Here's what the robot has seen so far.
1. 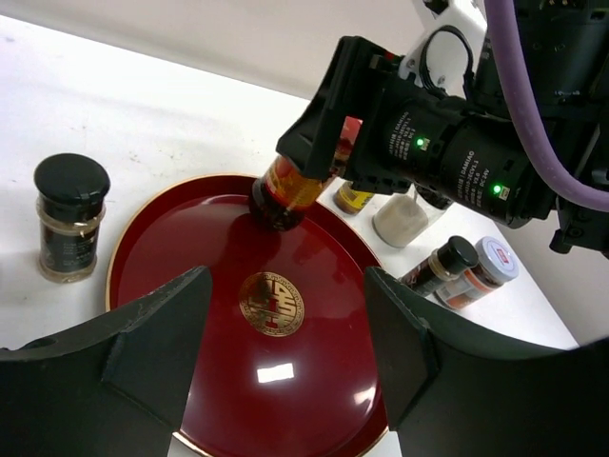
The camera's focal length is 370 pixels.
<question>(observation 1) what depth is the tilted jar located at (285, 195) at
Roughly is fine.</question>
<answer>34 cm</answer>
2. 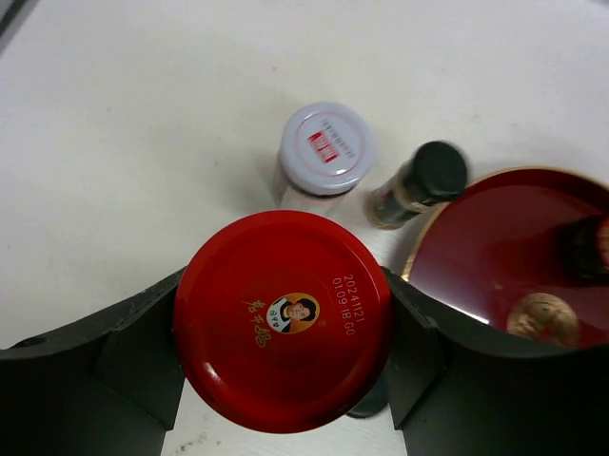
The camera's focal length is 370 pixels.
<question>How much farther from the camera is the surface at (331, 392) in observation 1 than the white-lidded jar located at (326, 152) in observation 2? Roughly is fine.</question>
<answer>10 cm</answer>
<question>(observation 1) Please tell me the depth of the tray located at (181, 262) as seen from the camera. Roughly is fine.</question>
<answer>35 cm</answer>
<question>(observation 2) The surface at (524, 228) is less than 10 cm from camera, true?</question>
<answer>no</answer>
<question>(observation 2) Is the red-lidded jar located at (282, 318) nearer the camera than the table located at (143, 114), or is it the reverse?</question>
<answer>the red-lidded jar</answer>
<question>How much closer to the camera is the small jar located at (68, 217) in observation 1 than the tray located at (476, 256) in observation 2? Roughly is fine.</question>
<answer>11 cm</answer>
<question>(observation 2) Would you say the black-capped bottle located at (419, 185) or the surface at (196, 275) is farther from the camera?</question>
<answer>the black-capped bottle located at (419, 185)</answer>
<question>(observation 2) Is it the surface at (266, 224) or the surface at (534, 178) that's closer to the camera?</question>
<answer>the surface at (266, 224)</answer>
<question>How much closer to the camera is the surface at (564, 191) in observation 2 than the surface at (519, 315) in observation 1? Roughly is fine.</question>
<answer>23 cm</answer>
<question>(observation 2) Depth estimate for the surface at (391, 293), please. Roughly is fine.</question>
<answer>12 cm</answer>
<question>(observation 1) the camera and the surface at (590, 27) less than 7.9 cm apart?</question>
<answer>no</answer>
